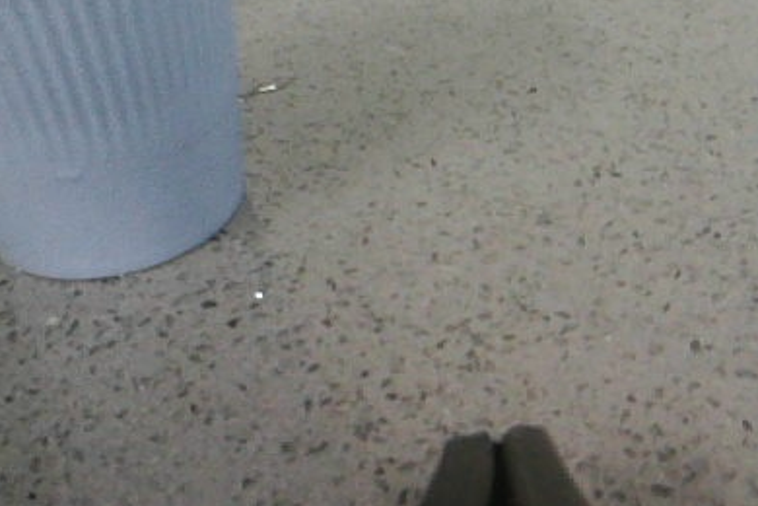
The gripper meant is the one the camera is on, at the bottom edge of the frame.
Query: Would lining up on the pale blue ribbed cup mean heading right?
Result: No
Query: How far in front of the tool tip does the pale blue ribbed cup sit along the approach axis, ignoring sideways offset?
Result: 7.0 centimeters
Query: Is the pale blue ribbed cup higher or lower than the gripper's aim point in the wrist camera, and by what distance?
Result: Up: 4.6 centimeters
